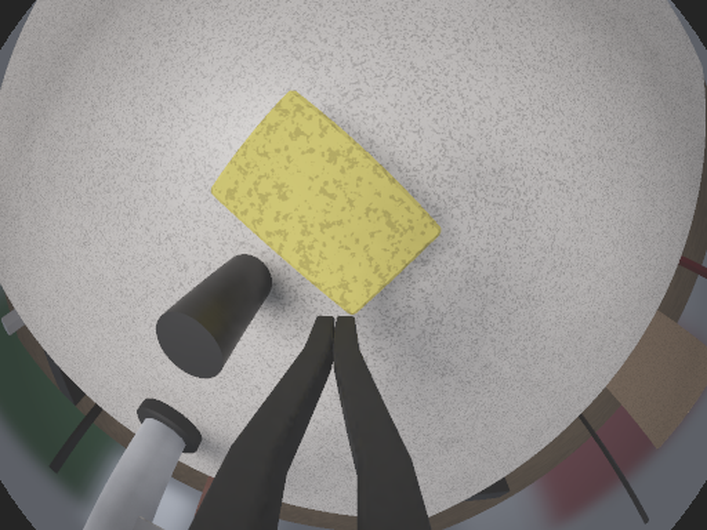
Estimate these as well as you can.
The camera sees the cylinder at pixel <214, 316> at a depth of 91 millimetres.
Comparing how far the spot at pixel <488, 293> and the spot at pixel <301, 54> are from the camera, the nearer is the spot at pixel <301, 54>.
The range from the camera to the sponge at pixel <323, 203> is 104 millimetres.
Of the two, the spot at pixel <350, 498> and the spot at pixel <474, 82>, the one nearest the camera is the spot at pixel <474, 82>.
